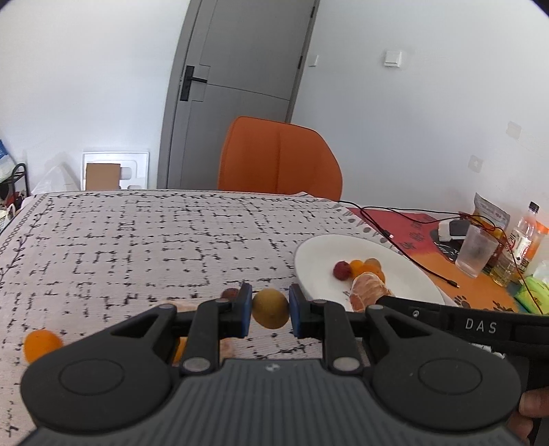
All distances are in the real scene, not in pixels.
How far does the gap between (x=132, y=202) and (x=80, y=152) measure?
4.471 ft

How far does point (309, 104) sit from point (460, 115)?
1.047 metres

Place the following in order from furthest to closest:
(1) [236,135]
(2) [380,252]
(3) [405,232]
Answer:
(1) [236,135]
(3) [405,232]
(2) [380,252]

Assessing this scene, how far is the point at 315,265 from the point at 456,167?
78.9 cm

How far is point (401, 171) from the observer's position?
97.1cm

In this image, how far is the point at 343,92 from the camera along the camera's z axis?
124.6cm

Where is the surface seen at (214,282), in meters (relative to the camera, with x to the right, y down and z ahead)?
(-0.065, 0.060, 0.276)

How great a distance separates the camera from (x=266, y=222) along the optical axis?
434 mm

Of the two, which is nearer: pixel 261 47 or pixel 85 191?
pixel 85 191

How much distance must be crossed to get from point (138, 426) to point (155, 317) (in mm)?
54

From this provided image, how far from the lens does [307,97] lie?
1.552 meters

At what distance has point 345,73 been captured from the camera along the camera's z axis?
1.213 metres

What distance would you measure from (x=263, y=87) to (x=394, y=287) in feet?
5.342

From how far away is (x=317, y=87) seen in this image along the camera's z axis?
1451 mm

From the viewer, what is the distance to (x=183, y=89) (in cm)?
134.2

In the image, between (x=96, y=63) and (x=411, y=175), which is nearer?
(x=411, y=175)

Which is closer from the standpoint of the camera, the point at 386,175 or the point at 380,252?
the point at 380,252

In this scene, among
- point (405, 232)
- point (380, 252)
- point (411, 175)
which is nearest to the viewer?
point (380, 252)

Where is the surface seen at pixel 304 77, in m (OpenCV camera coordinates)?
(0.225, -1.071, 1.569)

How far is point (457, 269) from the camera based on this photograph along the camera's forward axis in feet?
1.529

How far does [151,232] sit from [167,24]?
60.56 inches

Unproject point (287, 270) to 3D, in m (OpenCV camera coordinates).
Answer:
(0.018, 0.053, 0.325)

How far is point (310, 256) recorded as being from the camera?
315 millimetres
